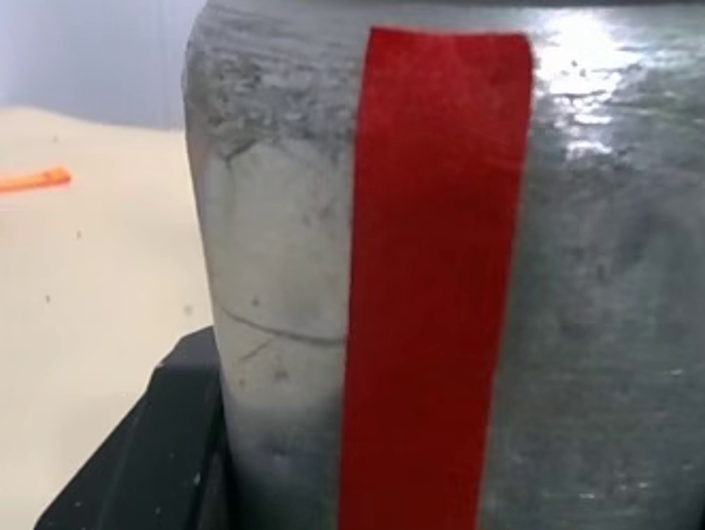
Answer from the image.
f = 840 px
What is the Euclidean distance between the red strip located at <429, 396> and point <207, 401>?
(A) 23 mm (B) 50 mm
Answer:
A
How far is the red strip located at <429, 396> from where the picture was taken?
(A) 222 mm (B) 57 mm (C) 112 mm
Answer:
B
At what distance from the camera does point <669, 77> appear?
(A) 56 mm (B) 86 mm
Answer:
A
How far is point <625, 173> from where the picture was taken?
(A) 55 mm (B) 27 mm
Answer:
A
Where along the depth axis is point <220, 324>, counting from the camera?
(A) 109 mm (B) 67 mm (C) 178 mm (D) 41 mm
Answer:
B
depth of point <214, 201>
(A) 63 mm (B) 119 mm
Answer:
A
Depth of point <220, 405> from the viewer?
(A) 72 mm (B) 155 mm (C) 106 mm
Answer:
A
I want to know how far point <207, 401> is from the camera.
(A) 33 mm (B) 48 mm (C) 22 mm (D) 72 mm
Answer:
D
